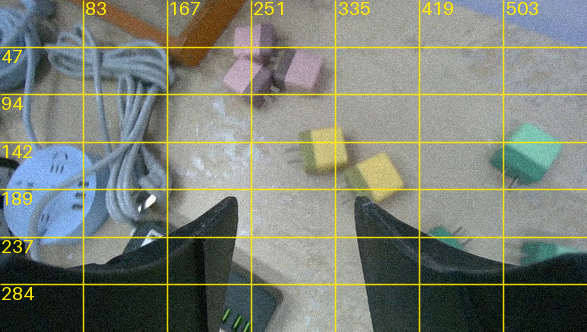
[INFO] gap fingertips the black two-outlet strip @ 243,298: 16.2 cm.
